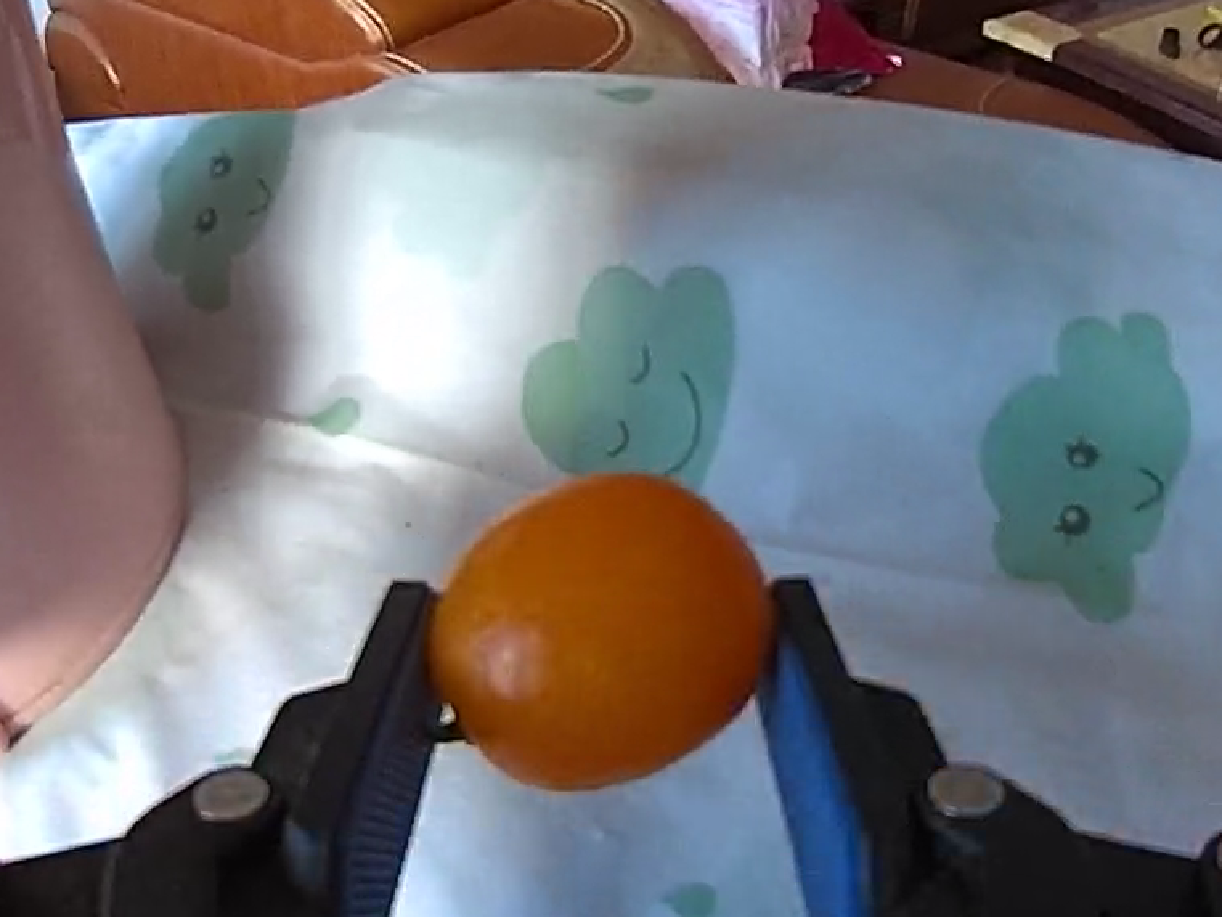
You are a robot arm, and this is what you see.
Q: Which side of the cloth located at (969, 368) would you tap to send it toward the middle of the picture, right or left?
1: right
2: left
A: 1
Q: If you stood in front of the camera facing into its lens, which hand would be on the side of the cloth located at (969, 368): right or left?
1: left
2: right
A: 1
